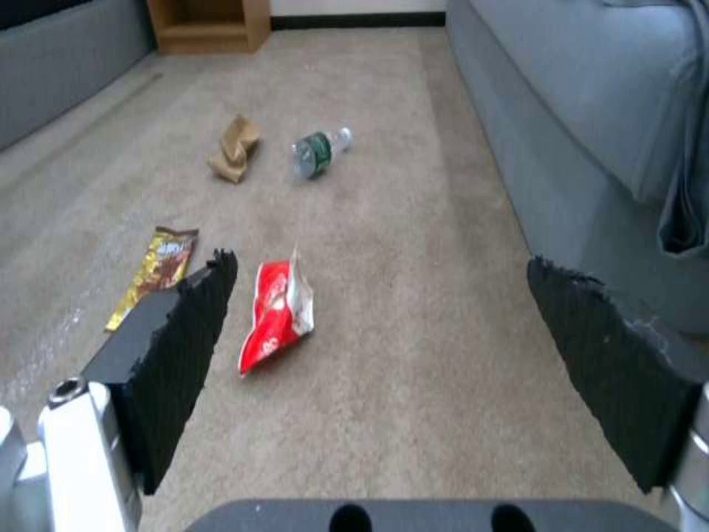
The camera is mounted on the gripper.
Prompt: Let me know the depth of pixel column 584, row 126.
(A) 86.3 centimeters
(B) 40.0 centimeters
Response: (B)

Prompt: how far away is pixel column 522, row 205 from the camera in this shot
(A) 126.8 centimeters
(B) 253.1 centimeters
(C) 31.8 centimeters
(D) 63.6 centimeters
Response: (D)

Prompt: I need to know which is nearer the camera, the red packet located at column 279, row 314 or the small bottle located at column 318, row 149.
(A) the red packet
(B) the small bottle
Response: (A)

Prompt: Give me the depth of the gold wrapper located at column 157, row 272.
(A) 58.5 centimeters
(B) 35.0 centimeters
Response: (A)

